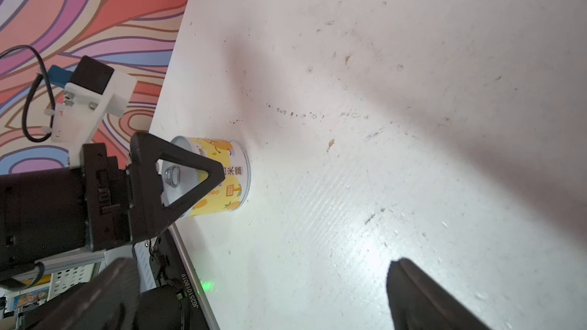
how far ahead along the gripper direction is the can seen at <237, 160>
approx. 16.2 cm
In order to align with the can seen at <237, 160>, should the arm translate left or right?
left
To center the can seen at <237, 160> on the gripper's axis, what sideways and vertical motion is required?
3.2 cm left / 6.0 cm down
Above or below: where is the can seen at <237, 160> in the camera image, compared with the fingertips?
above
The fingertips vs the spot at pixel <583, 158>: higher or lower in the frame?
lower
